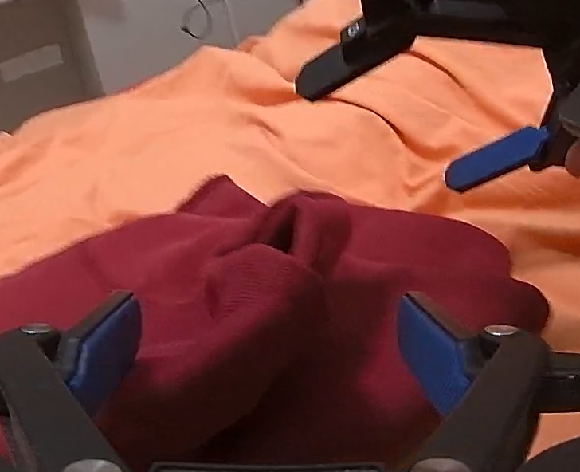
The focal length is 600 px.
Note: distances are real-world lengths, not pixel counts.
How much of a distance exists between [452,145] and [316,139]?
10.3cm

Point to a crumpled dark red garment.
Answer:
(260, 289)

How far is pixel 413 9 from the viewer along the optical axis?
0.19m

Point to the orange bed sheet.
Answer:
(100, 153)

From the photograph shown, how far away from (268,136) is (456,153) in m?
0.15

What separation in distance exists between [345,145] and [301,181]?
5.0 cm

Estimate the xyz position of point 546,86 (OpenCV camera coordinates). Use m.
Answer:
(0.211, -0.118, 0.449)

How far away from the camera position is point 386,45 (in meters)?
0.21

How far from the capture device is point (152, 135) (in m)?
0.58

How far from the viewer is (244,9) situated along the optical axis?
1811 mm

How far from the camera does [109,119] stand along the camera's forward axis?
2.095 ft

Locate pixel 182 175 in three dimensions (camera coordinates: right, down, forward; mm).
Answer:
(-85, -47, 469)

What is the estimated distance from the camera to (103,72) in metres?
1.69

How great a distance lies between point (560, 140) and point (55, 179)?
442 millimetres

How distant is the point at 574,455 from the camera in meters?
0.07

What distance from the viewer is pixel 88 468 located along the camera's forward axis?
6.4 centimetres
